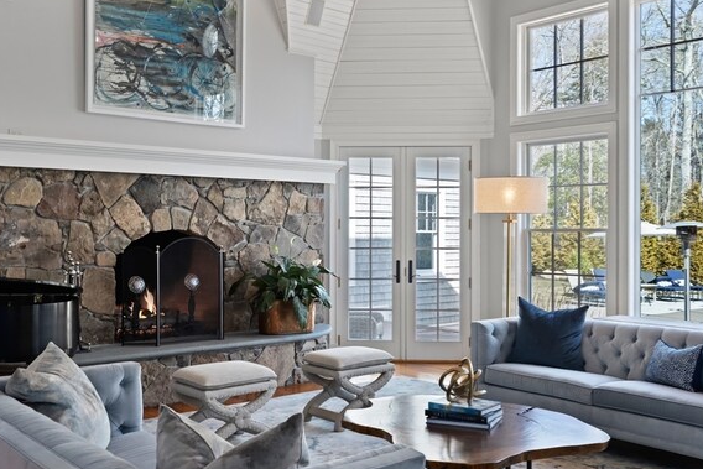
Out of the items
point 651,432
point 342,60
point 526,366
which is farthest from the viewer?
point 342,60

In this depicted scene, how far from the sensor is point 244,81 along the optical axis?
633 cm

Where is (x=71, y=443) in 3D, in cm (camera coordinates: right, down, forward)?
(-75, 56, 201)

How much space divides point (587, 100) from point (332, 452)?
3920 millimetres

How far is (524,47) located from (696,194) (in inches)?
86.3

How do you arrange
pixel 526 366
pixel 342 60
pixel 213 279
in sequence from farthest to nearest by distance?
pixel 342 60
pixel 213 279
pixel 526 366

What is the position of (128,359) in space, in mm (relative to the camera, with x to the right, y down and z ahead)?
(-1527, 855, 5138)

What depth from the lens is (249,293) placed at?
6.41 m

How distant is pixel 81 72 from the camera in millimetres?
5478

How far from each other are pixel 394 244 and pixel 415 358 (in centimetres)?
114

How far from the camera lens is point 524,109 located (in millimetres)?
7097

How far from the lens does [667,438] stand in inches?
160

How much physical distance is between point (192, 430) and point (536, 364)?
3.47 m

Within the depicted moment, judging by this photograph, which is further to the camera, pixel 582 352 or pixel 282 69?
pixel 282 69

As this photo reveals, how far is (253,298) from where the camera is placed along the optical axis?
248 inches

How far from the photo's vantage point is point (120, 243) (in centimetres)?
564

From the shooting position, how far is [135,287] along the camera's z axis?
5.58m

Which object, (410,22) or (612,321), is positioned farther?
(410,22)

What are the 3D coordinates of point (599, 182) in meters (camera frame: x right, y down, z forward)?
(2.13, -0.45, 6.50)

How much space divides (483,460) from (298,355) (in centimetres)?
350

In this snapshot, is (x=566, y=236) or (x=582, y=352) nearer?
(x=582, y=352)

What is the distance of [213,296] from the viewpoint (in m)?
6.05

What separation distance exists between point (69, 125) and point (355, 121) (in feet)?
9.40
